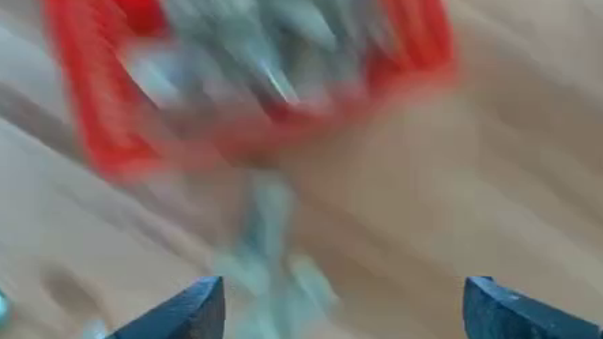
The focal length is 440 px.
Estimate the camera's range to the small square red plastic bin @ (102, 10). Roughly is fine.
Looks like 202 millimeters.
How far should you strafe to line up with the small square red plastic bin @ (102, 10)? Roughly is fine.
Estimate: 106 millimeters to the left.
Up-down offset from the TCP line to the small square red plastic bin @ (102, 10), per the wrist camera? Roughly is fine.
About 74 millimeters up.
